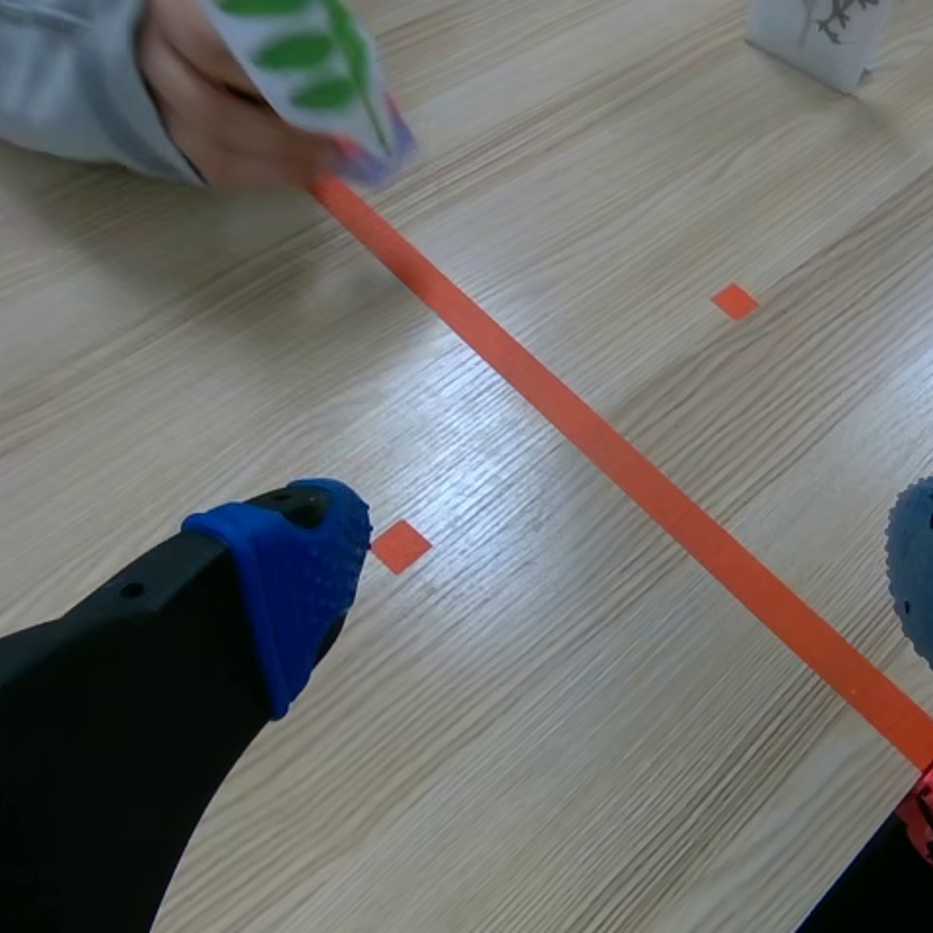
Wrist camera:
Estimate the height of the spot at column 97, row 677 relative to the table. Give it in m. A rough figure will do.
0.23 m
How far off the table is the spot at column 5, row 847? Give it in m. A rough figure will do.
0.24 m
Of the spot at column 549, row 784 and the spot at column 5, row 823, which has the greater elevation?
The spot at column 5, row 823
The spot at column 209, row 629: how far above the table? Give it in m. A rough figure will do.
0.22 m
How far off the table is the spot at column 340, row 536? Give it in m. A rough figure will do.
0.21 m
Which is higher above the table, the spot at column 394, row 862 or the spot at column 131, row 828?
The spot at column 131, row 828
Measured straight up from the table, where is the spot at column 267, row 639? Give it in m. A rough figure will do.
0.21 m
